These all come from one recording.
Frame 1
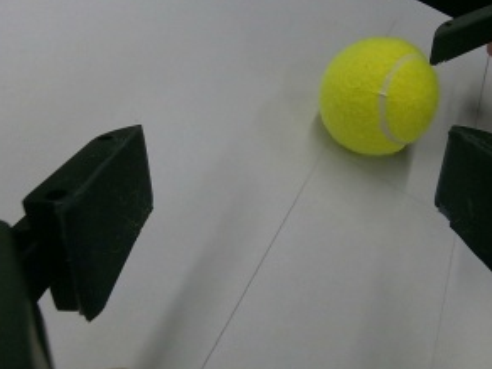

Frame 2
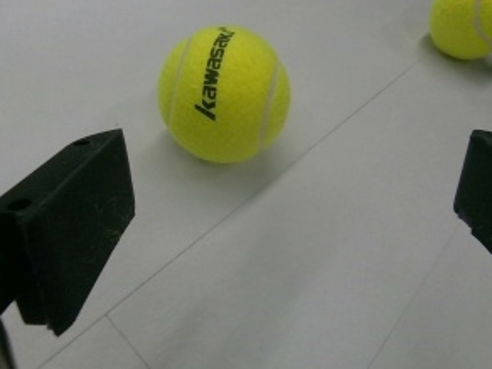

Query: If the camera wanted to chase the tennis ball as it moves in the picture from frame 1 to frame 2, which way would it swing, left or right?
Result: left
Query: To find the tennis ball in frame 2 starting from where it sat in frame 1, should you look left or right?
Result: left
